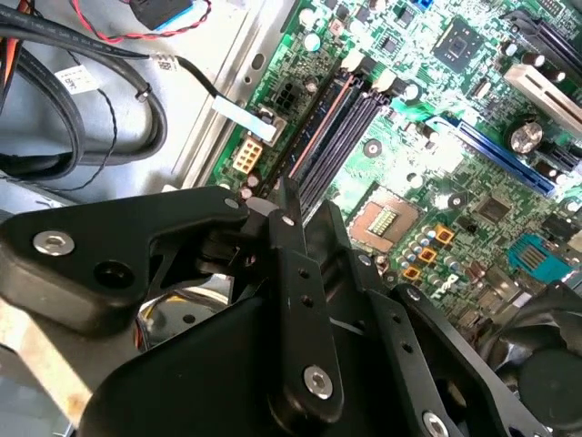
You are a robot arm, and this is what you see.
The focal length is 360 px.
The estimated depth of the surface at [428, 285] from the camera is 11.2 in.
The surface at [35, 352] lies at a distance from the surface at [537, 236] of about 12.0 in.
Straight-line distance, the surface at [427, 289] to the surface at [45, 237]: 10.8 in.
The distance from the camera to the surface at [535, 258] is 10.1 in.
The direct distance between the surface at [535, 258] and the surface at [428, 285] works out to 3.0 in.
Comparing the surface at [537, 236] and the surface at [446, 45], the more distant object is the surface at [537, 236].
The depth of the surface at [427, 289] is 11.3 in.
